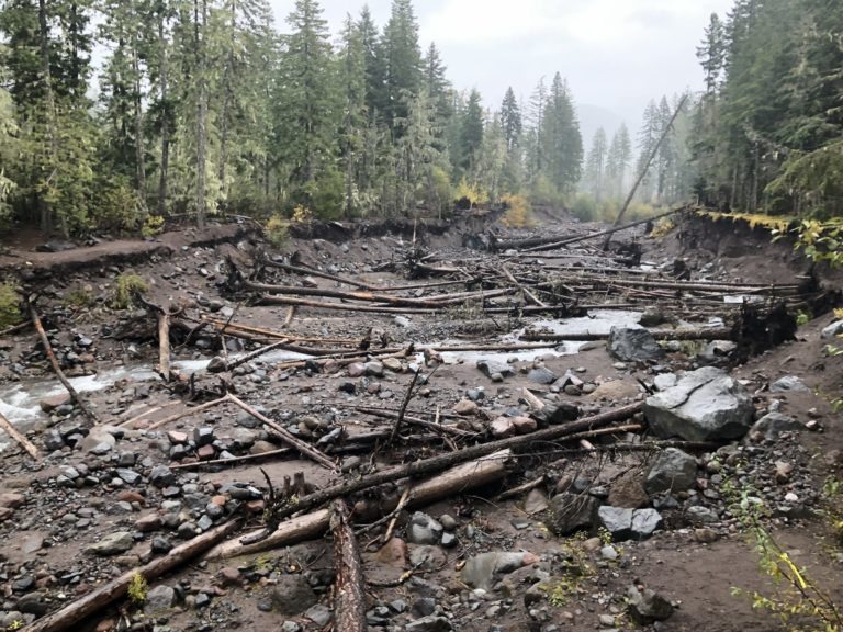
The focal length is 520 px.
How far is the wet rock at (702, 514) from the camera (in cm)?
568.8
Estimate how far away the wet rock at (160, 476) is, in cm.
680.9
